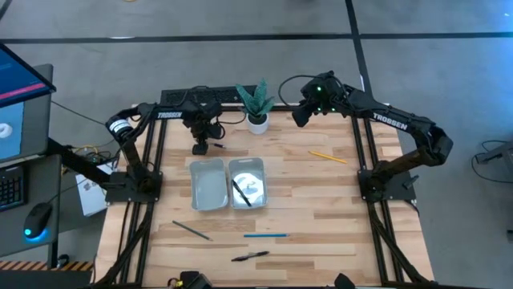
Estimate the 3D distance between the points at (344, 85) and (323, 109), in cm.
9.9
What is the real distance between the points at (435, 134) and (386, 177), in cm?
23.8
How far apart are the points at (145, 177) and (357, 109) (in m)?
0.744
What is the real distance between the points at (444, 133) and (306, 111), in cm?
39.2
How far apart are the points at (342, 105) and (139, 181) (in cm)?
72.7
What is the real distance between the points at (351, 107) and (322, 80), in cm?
11.6
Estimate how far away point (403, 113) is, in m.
0.681
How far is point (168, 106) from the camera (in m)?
0.813
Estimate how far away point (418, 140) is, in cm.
67.1
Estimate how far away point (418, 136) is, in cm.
66.3
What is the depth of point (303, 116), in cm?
85.4
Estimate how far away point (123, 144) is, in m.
0.724
